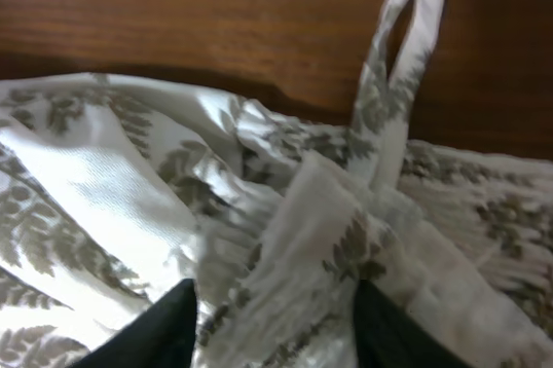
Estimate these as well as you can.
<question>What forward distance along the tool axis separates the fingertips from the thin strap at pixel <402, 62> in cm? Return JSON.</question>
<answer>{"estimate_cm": 6.4}</answer>
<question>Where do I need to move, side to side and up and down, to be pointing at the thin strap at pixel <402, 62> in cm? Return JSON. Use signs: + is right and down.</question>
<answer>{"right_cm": 4.8, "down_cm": -6.1}</answer>
